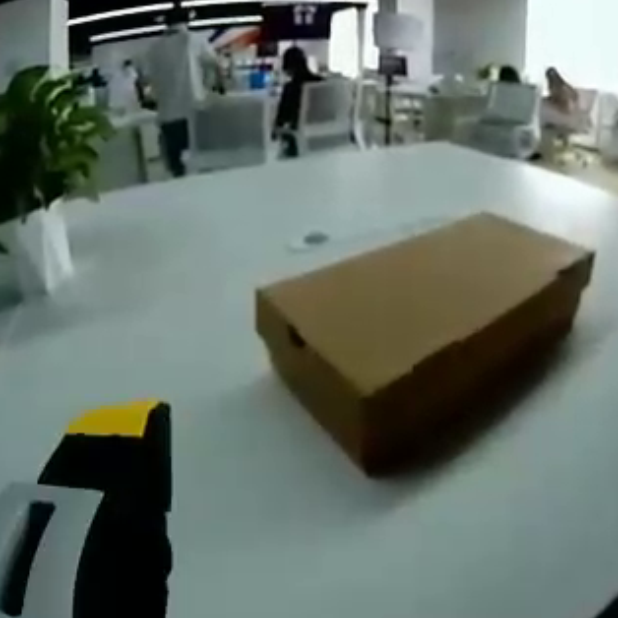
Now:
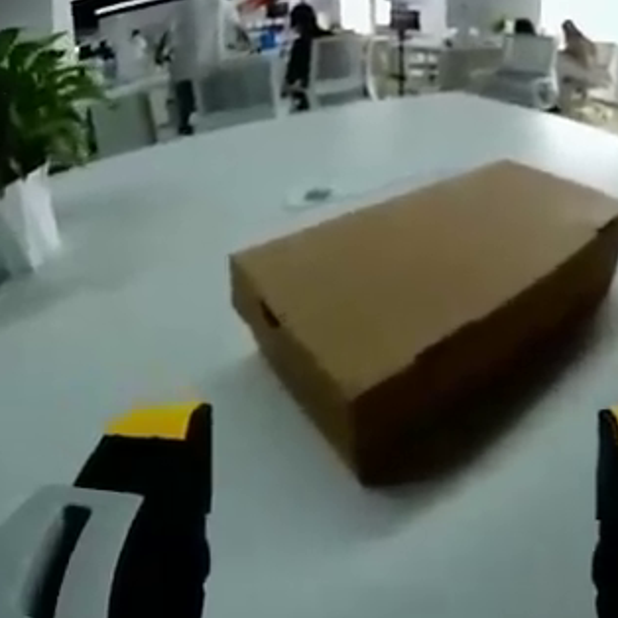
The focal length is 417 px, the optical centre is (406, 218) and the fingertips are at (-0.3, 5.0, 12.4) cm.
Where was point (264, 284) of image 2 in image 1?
[290, 312]
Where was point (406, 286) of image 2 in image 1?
[401, 317]
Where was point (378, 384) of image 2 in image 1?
[384, 388]
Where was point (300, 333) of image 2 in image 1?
[322, 350]
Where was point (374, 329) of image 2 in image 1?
[379, 348]
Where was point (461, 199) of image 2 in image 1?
[444, 246]
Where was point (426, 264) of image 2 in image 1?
[416, 301]
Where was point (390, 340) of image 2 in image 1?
[393, 354]
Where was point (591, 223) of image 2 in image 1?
[554, 266]
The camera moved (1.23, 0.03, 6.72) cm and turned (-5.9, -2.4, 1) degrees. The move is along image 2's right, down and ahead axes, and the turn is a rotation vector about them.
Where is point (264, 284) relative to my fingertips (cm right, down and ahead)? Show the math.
Match in image 1: (290, 312)
Lens distortion: small
Without the rotation = (290, 312) rotated by (5.9, 2.4, -1) degrees = (312, 269)
Shift in x = 312 - 264 = 48 px
Pixels from centre = 312 - 406 = -94 px
Depth = (focal length * move right - pixels from centre * move ahead) / shift = (417 * 1.23 - (-94) * 6.72) / 48 = (512.91 - (-631.68)) / 48 = 1144.59 / 48 = 23.8 cm
Right of the camera: about -8.5 cm
Down from the camera: about 4.0 cm
Offset = (right, down, depth) - fingertips = (-8.5, 4.0, 23.8) - (-0.3, 5.0, 12.4) = (-8.2, -1.0, 11.4) cm
Between the fingers? no
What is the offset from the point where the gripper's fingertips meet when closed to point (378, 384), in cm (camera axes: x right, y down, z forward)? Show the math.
Match in image 1: (384, 388)
Lens distortion: small
Without the rotation = (384, 388) rotated by (5.9, 2.4, -1) degrees = (404, 340)
Shift in y = 340 - 384 = -44 px
Pixels from centre = 340 - 218 = 122 px
Depth = (focal length * move down - pixels from centre * move ahead) / shift = (417 * 0.03 - 122 * 6.72) / (-44) = (12.51 - 819.84) / (-44) = -807.33 / (-44) = 18.3 cm
Right of the camera: about -1.3 cm
Down from the camera: about 7.8 cm
Offset = (right, down, depth) - fingertips = (-1.3, 7.8, 18.3) - (-0.3, 5.0, 12.4) = (-1.0, 2.8, 5.9) cm
Between the fingers? no
